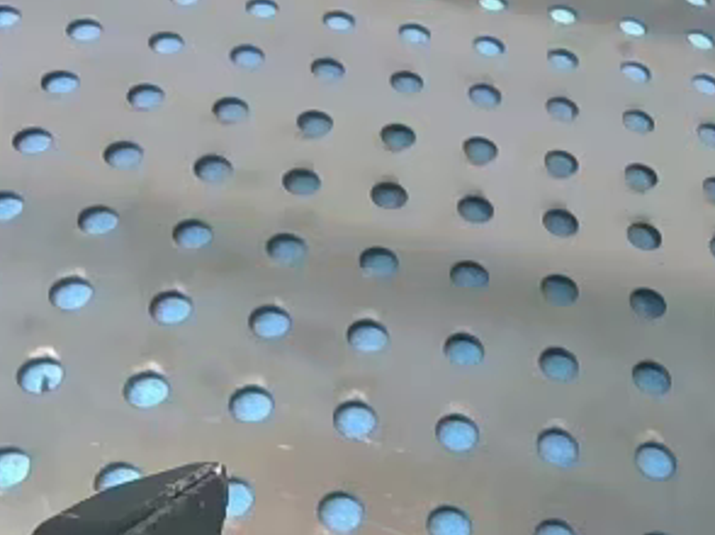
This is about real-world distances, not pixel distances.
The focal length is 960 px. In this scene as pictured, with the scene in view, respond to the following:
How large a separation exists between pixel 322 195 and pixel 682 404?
0.080 m

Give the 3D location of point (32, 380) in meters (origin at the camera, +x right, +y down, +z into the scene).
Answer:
(-0.054, 0.019, 0.163)

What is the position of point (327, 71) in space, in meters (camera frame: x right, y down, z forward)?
(-0.006, -0.043, 0.220)

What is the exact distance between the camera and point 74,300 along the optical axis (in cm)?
17.5

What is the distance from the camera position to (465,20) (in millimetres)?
232

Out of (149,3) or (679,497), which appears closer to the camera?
(679,497)

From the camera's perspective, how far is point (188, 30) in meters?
0.222

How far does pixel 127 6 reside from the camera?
0.225 meters

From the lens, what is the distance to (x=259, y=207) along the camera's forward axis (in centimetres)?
19.0

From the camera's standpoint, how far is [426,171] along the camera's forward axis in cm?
20.0

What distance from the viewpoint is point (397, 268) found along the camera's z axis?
183 millimetres

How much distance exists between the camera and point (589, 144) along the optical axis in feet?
0.682

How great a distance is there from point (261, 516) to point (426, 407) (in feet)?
0.113

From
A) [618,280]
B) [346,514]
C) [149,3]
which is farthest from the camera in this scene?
[149,3]

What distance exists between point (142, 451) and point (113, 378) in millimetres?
15

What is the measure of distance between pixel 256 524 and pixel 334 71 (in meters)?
0.111

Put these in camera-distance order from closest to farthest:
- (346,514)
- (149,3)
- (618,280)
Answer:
(346,514)
(618,280)
(149,3)

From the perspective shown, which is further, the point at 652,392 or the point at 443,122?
the point at 443,122

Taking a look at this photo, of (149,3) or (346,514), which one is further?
(149,3)

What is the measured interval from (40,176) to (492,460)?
0.103m

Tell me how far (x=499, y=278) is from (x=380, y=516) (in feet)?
0.183

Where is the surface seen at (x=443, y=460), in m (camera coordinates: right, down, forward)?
(0.014, 0.032, 0.156)

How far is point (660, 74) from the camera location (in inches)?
8.88
